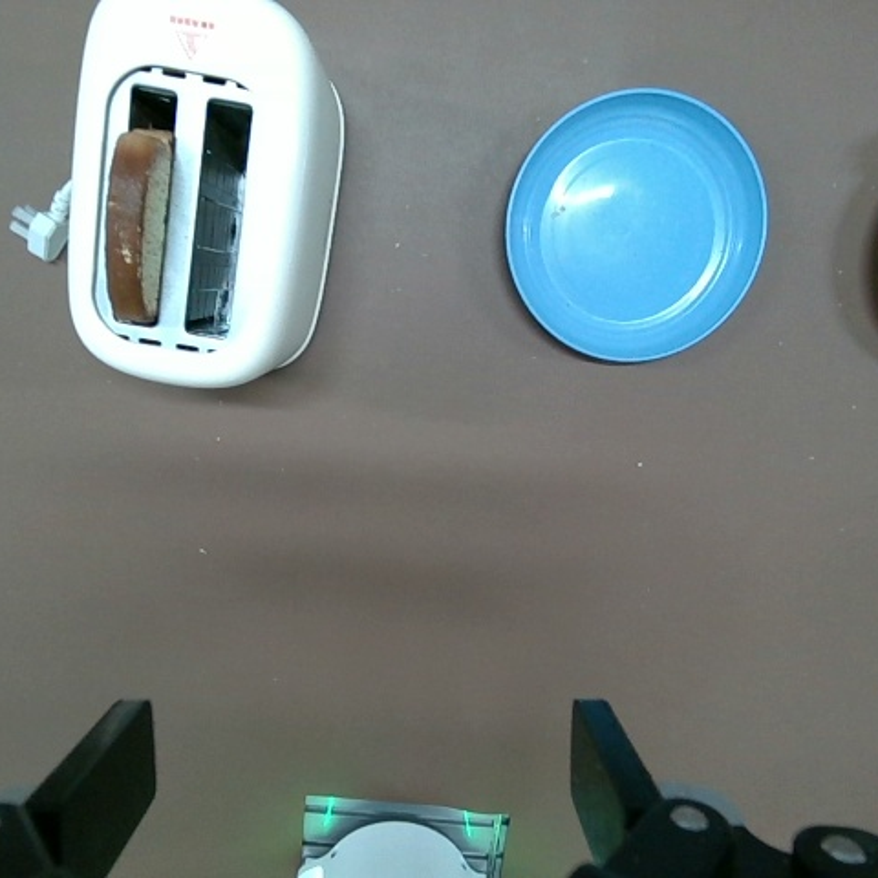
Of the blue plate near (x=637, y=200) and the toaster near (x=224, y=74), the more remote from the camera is the blue plate.
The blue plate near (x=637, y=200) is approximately 196 millimeters in width.
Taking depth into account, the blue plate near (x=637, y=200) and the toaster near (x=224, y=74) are 320 millimeters apart.
